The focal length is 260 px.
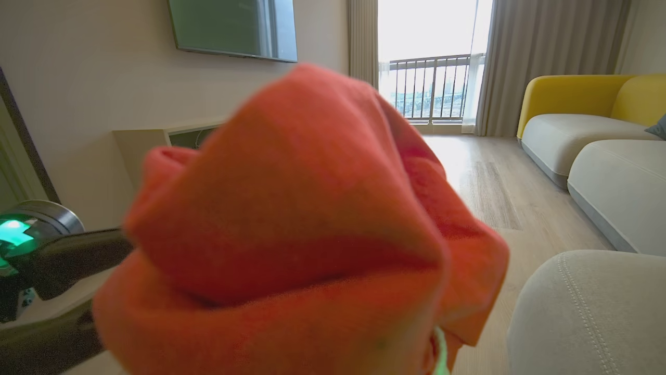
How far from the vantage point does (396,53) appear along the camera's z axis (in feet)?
10.907

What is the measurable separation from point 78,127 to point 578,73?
4027 millimetres

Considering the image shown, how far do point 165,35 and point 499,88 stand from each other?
10.471 ft

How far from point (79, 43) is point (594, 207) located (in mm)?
2217

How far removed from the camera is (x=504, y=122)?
296.1 cm

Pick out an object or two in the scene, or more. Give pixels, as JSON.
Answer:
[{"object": "red garment", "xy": [311, 234]}]

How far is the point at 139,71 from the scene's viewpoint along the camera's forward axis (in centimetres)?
125.9

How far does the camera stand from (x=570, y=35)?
2.506m

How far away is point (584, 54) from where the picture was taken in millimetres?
2502

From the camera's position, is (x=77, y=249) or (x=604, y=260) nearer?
(x=77, y=249)

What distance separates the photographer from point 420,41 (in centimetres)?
318.2

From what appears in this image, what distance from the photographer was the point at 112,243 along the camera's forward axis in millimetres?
114

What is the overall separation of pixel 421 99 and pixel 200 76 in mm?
2724

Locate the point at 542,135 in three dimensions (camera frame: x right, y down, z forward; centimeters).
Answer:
(144.8, -36.2, 175.5)

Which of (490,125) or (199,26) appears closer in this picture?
(199,26)

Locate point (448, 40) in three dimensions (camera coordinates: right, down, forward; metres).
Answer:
(1.387, -1.763, 3.065)

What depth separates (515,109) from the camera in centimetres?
288.2

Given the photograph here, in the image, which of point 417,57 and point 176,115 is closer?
point 176,115
